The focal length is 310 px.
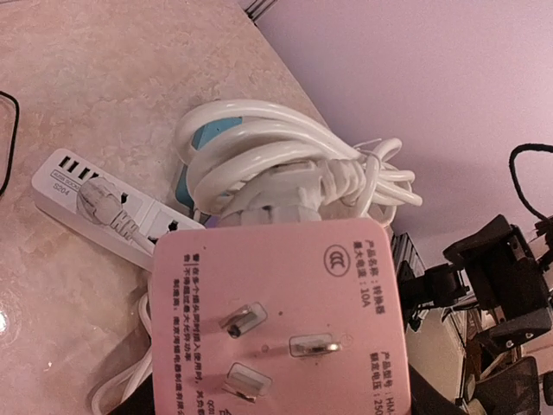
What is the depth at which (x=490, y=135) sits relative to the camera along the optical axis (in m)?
0.57

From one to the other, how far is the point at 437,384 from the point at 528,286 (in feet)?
0.69

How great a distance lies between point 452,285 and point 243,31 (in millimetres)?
695

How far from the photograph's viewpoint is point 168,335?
0.206 feet

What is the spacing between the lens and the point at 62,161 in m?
0.22

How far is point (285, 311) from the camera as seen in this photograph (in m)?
0.07

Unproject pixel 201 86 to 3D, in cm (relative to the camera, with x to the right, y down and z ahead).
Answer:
(-11.4, -18.3, 42.8)

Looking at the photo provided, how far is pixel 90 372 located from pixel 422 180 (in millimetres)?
759

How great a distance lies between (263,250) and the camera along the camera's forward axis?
0.233 feet

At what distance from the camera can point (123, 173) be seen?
28.9 centimetres

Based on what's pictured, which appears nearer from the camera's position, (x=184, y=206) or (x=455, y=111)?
(x=184, y=206)

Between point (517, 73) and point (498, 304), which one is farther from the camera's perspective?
point (517, 73)

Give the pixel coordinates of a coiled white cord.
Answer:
[285, 151]

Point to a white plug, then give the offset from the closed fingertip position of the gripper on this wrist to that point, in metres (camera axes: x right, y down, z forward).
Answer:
(281, 197), offset (0.000, -0.054, -0.002)

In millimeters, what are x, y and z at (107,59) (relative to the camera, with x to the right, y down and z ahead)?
(-217, -190, 316)

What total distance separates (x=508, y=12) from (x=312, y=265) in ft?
2.47

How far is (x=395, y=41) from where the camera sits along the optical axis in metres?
0.60

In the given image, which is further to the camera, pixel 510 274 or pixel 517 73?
pixel 517 73

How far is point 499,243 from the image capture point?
0.23 m
